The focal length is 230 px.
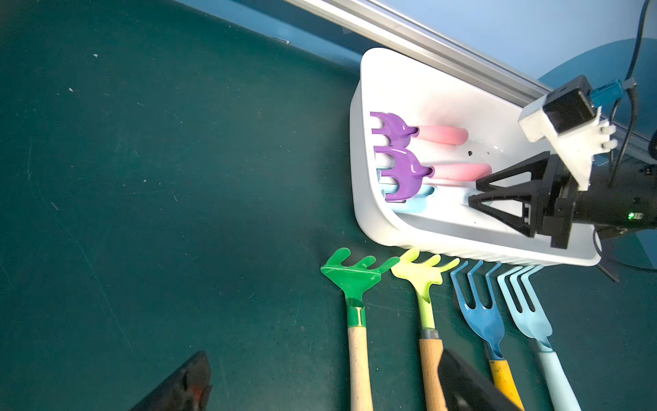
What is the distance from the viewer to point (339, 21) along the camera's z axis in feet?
1.006

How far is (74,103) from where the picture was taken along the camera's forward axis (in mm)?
215

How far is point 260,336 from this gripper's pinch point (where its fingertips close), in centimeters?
12.6

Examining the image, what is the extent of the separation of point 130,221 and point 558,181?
0.407 m

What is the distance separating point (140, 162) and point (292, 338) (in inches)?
8.14

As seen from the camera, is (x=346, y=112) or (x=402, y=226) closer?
(x=402, y=226)

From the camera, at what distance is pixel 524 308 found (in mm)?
303

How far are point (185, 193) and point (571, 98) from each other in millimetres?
343

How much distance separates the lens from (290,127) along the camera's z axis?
287 mm

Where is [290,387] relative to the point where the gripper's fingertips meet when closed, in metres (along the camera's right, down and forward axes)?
(-0.029, 0.085, 0.096)

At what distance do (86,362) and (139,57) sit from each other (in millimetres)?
278

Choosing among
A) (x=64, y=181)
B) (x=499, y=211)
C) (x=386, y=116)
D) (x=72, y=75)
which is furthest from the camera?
(x=386, y=116)

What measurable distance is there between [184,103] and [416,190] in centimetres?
28.7

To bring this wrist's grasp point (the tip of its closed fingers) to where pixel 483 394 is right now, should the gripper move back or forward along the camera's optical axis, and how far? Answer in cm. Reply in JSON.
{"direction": "back", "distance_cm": 2.8}

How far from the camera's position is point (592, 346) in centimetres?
32.7

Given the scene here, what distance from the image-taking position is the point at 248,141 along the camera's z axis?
261mm

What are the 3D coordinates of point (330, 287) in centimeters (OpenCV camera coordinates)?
(0.5, 6.9, 23.2)

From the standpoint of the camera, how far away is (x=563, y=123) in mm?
198

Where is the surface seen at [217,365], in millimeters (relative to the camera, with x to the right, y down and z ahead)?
(-85, 112, 181)

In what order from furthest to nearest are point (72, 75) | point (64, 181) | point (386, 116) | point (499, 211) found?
point (386, 116)
point (499, 211)
point (72, 75)
point (64, 181)

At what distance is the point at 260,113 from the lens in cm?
28.0

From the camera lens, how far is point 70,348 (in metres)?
0.158

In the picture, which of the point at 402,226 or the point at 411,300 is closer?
the point at 402,226

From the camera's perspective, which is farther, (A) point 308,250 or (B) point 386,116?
(B) point 386,116

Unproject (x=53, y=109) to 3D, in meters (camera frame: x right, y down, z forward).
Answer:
(-0.245, -0.089, 0.207)

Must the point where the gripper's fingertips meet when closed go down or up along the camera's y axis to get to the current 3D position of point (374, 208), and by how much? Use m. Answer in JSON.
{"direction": "up", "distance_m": 0.055}

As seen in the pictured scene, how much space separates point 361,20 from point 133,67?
280 millimetres
